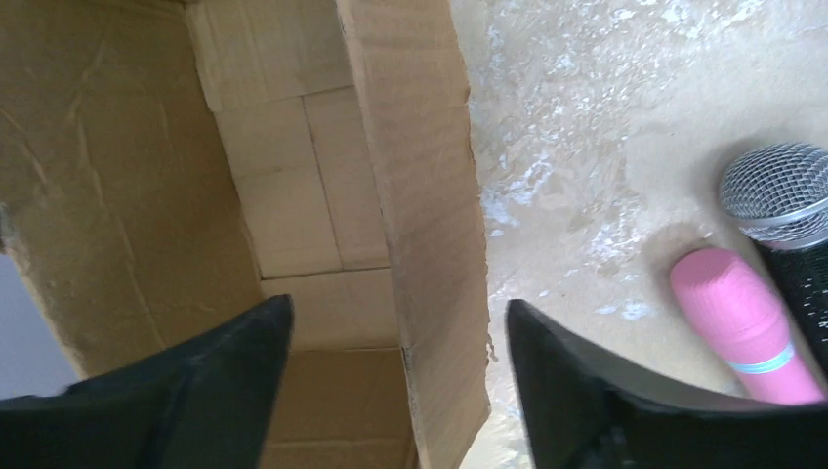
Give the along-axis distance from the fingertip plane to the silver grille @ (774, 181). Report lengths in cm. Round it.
Approx. 7 cm.
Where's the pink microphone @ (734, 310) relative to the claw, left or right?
Right, no doubt.
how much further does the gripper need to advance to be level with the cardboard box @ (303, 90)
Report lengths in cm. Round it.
About 16 cm, forward only.
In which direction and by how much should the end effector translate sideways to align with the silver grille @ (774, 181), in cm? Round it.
18 cm to the right or so.
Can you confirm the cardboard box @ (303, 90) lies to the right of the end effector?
no
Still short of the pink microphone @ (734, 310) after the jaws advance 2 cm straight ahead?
yes
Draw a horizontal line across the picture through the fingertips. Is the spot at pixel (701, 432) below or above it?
In the picture, the spot at pixel (701, 432) is below the fingertips.
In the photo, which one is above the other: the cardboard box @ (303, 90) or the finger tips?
In the photo, the cardboard box @ (303, 90) is above the finger tips.
